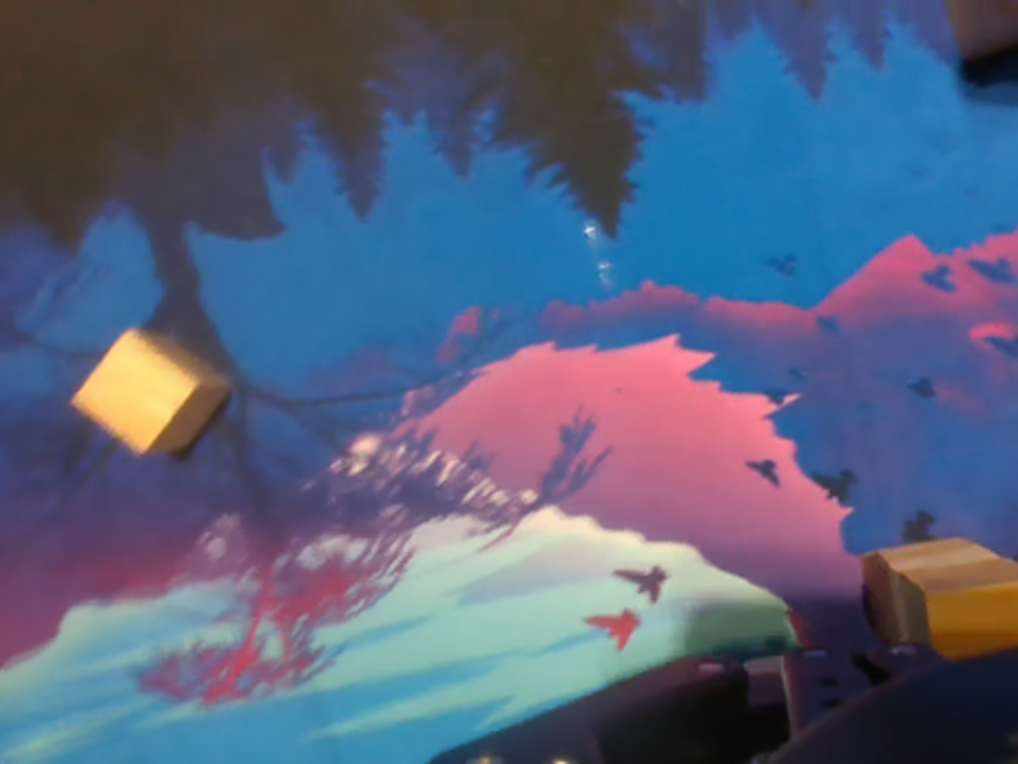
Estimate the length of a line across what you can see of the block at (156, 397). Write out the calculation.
Real span ≈ 3.9 cm
Edges: (105, 359), (200, 430)
Apparent span = sqrt((200 - 105)^2 + (430 - 359)^2) = 119 px
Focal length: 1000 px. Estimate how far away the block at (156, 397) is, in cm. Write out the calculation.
Depth = focal length * real span / apparent span = 1000 * 3.9 / 119 = 32.8 cm
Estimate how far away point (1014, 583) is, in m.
0.254
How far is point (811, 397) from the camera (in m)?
0.364
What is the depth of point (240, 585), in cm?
36.7
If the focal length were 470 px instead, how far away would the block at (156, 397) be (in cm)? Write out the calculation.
Depth = focal length * real span / apparent span = 470 * 3.9 / 119 = 15.4 cm
